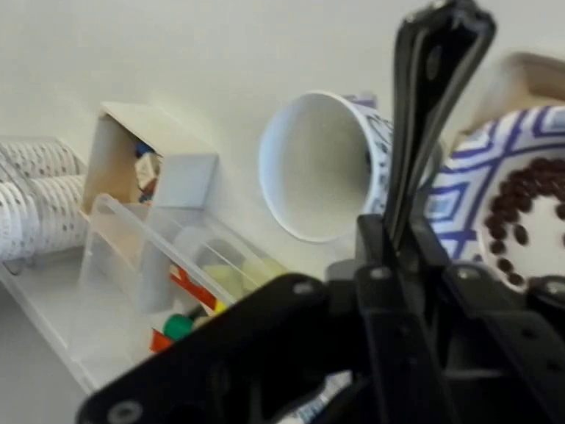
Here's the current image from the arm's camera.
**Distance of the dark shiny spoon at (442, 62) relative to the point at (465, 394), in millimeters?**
79mm

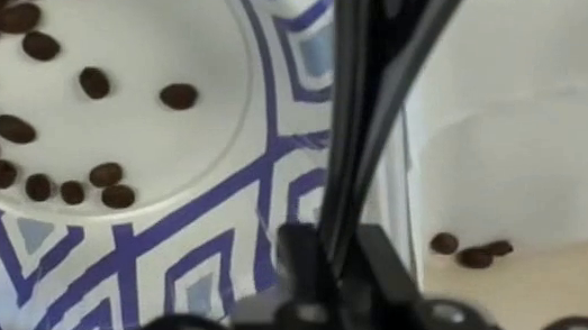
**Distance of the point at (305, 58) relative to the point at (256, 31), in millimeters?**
22mm

